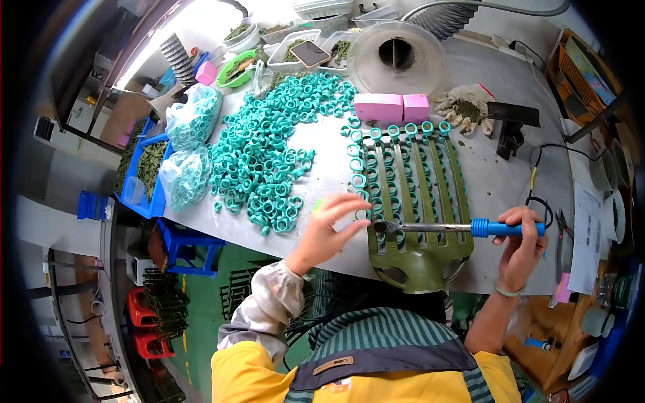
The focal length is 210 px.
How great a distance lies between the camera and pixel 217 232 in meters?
0.543

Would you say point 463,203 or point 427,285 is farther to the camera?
point 463,203

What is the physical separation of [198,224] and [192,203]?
0.250 feet

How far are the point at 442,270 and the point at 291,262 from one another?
0.268 meters

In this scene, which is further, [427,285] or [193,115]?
[193,115]

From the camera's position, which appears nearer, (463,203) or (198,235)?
(463,203)

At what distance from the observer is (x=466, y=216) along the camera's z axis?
33.0 cm

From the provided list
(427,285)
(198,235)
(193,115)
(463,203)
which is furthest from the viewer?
(198,235)

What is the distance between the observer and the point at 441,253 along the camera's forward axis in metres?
0.327

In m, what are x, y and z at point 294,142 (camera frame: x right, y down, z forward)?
(-0.100, -0.180, 0.518)

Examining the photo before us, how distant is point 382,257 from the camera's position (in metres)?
0.358

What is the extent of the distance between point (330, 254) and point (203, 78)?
38.92 inches

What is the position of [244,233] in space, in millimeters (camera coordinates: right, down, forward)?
(-235, 58, 514)

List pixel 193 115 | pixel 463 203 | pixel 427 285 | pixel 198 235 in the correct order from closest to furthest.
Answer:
1. pixel 427 285
2. pixel 463 203
3. pixel 193 115
4. pixel 198 235

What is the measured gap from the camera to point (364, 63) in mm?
398

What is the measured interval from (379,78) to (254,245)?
52.3cm

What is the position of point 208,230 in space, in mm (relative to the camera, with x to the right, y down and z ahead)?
(-382, 58, 554)

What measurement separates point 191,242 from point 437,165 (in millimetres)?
1535

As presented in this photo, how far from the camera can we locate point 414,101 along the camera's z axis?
1.224 ft

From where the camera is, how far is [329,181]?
0.466m

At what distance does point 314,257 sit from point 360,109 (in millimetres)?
341

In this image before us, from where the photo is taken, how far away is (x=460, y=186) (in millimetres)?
345

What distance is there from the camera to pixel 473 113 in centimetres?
39.0
